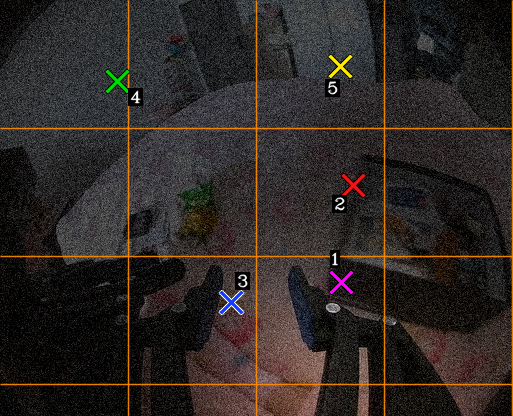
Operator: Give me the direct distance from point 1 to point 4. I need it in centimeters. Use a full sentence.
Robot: distance from point 1 to point 4 is roughly 247.3 cm
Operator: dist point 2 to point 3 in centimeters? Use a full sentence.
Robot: The real-world distance between point 2 and point 3 is approximately 33.0 cm.
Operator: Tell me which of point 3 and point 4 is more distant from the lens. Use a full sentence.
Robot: Looking at point 3 and point 4, the one further back is point 4.
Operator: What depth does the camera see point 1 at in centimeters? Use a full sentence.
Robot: The range from the camera to point 1 is 22.5 cm.
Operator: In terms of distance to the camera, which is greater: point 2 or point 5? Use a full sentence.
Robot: When point 2 and point 5 are compared by camera distance, the farther is point 5.
